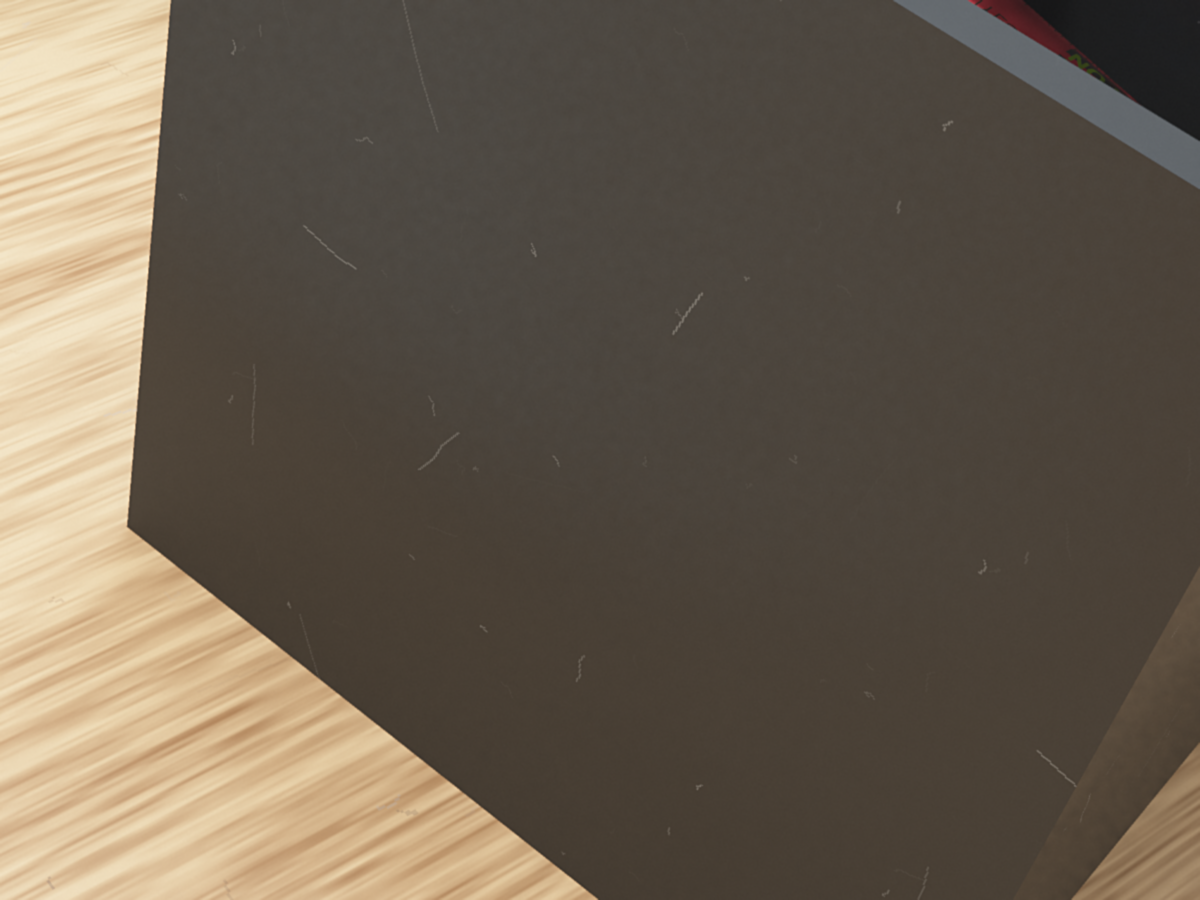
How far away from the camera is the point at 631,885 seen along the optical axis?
48.8cm

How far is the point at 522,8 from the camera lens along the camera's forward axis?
15.19 inches

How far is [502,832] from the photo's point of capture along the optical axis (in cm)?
50.5

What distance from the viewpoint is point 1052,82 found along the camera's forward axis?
33.5 cm

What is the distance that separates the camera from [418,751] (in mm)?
512

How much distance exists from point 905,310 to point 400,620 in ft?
0.519

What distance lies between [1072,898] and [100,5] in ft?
1.096

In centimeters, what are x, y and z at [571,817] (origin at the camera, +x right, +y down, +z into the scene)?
(-0.5, 7.1, 48.9)

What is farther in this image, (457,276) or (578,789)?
(578,789)

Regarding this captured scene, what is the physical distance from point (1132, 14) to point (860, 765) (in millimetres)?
309

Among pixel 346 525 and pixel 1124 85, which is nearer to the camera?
pixel 346 525

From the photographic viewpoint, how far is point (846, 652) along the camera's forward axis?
414 millimetres

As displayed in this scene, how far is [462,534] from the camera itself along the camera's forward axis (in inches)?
18.29

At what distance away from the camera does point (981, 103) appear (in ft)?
1.117

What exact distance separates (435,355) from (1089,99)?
0.146 metres

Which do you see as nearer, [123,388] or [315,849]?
[315,849]

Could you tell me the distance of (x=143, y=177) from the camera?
0.614m

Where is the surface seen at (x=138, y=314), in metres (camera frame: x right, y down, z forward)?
(-0.106, -0.031, 0.582)

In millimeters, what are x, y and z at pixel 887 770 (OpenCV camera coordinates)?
(48, 53, 423)

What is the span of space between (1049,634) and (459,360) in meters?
0.116

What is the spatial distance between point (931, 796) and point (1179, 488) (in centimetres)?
8.8

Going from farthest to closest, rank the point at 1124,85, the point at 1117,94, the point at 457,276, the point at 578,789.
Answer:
the point at 1124,85, the point at 578,789, the point at 457,276, the point at 1117,94

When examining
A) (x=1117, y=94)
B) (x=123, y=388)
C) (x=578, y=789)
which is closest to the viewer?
(x=1117, y=94)
